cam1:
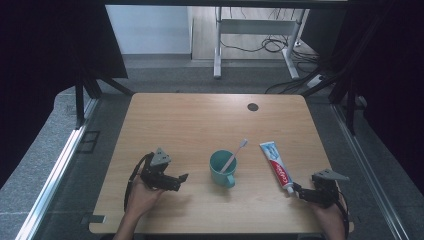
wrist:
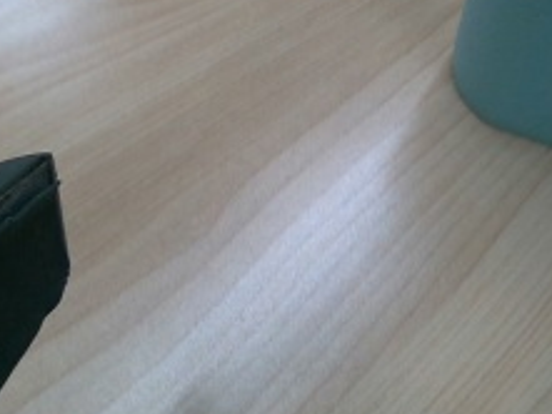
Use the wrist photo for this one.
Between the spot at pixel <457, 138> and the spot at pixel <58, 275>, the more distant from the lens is the spot at pixel <457, 138>.
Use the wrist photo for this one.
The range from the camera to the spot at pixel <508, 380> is 16.1cm.
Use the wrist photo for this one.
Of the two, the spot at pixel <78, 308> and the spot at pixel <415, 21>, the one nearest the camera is the spot at pixel <78, 308>.
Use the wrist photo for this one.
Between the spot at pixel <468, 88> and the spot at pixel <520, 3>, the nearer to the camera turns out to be the spot at pixel <520, 3>.
